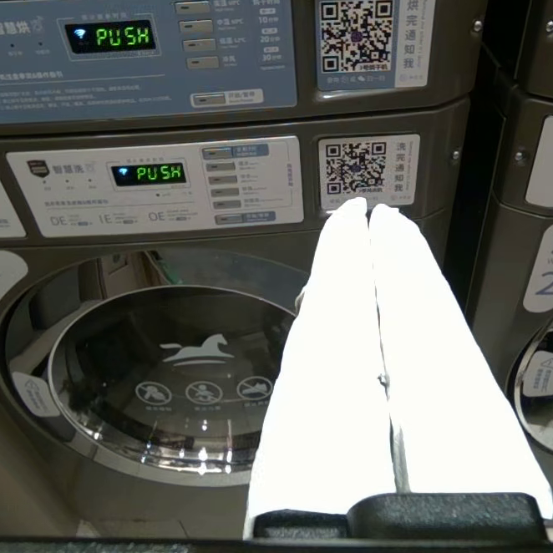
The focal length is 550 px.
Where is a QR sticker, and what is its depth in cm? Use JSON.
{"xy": [356, 19], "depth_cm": 46.3}
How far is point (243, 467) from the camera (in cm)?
93.4
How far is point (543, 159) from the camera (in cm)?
57.0
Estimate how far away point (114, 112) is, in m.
0.50
